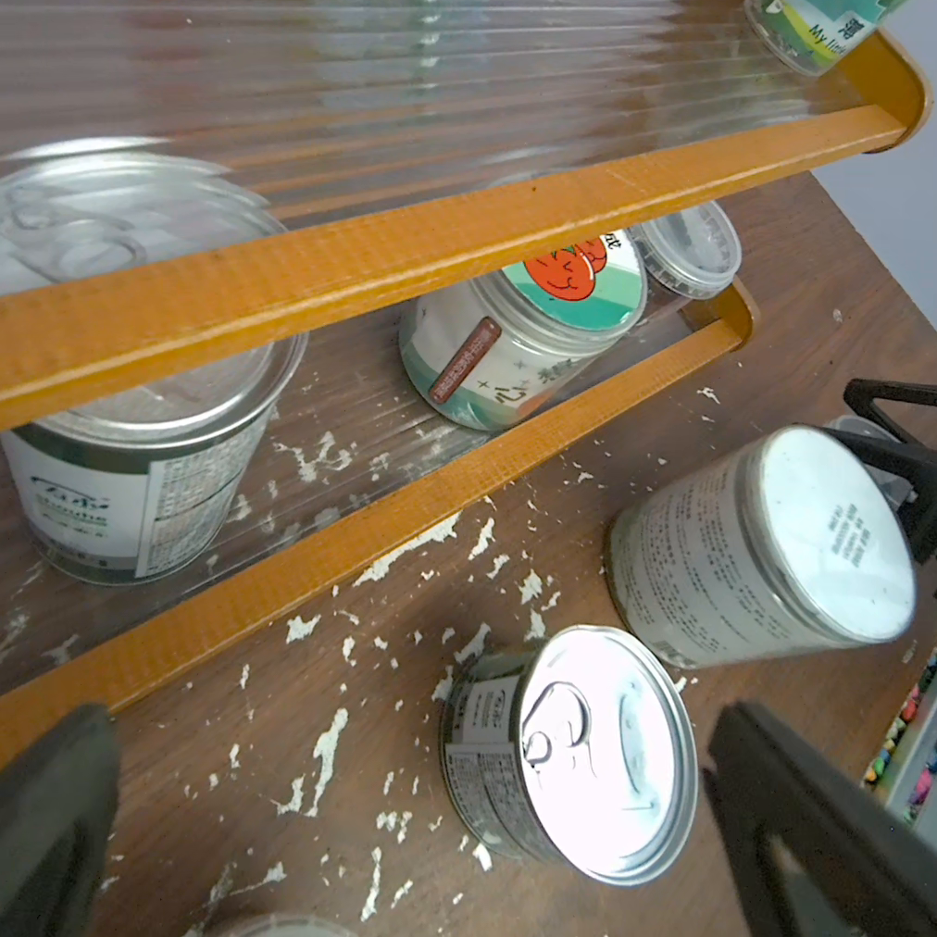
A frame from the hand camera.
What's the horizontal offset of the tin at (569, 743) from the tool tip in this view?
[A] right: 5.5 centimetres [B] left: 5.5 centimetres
A
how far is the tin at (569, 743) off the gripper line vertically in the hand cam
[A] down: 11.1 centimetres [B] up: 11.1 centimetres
A
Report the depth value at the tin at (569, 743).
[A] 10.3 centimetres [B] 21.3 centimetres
B
